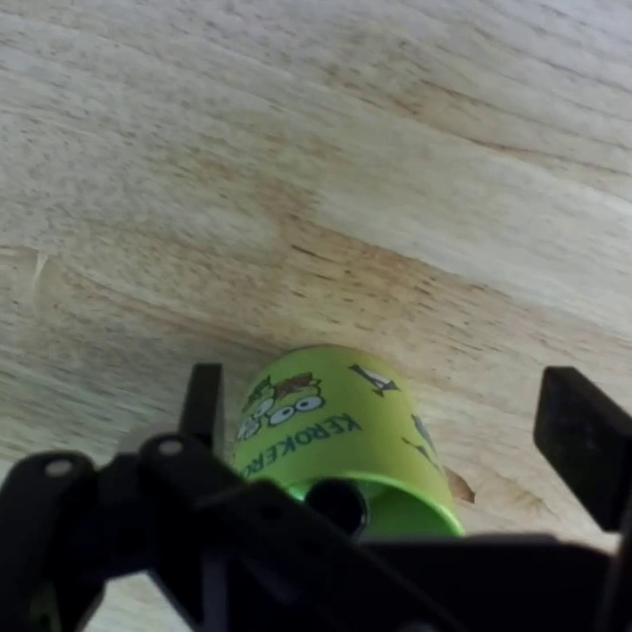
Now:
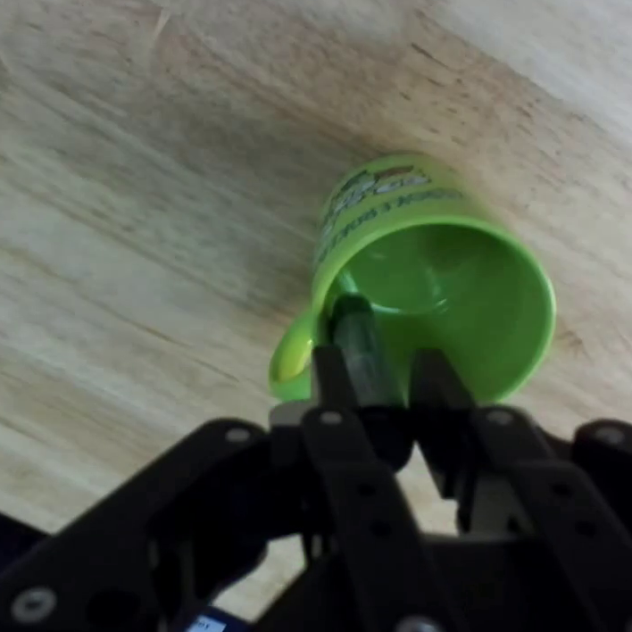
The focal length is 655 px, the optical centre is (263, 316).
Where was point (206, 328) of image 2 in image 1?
hidden
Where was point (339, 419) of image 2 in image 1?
on the gripper
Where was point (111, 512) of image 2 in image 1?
on the gripper
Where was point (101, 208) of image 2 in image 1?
[17, 441]
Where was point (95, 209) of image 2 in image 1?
[11, 443]
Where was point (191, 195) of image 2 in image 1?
[104, 416]
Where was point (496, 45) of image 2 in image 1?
[377, 234]
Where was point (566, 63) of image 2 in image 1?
[452, 240]
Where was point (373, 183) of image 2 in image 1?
[271, 401]
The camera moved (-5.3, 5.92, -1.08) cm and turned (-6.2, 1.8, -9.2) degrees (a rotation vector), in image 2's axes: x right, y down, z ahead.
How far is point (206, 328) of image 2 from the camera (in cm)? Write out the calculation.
In image 1: hidden, so can't triangulate
Depth ≈ 35.1 cm
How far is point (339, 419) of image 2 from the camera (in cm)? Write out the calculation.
In image 1: it moves with the camera, so can't triangulate
Depth ≈ 12.7 cm
